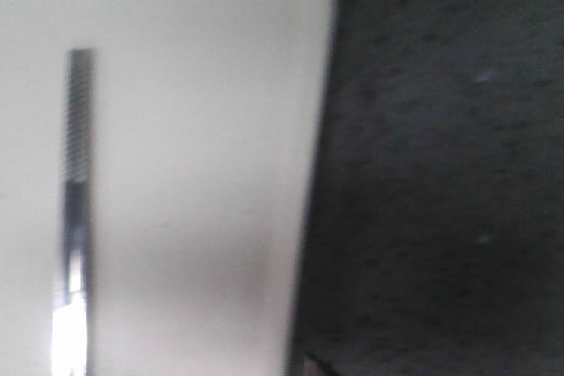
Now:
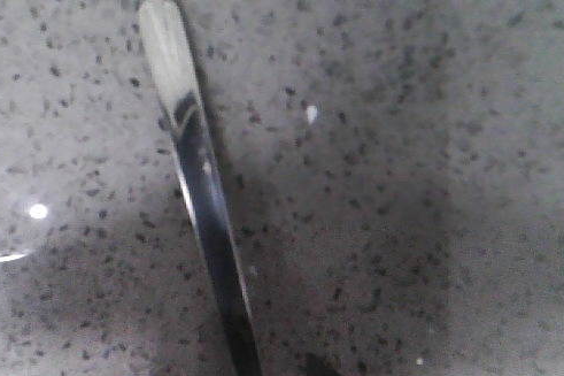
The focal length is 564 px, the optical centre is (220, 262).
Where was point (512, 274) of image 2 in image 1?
out of view
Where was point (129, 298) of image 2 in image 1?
out of view
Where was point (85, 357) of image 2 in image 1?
out of view
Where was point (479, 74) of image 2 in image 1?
out of view
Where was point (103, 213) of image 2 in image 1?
out of view
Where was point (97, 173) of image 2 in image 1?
out of view
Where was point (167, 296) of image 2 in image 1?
out of view
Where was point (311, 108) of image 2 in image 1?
out of view
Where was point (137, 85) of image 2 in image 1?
out of view
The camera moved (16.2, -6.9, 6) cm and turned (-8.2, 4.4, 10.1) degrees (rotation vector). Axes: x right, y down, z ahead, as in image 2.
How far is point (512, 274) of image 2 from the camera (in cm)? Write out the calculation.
In image 1: out of view, so can't triangulate
Depth by eye ≈ 13.8 cm
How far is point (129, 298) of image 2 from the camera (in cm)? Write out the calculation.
In image 1: out of view, so can't triangulate
Depth by eye ≈ 13.2 cm
